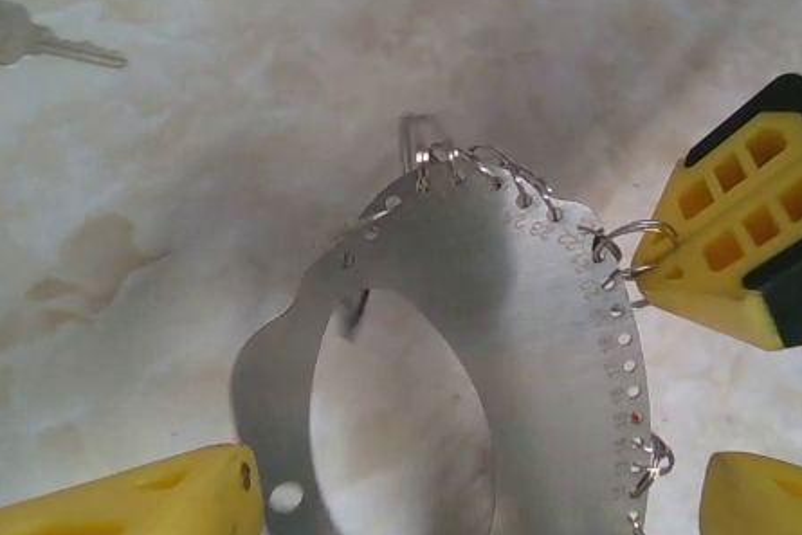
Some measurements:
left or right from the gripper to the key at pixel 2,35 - left
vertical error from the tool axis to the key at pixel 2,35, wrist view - 2 cm up
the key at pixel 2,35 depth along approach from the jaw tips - 19 cm
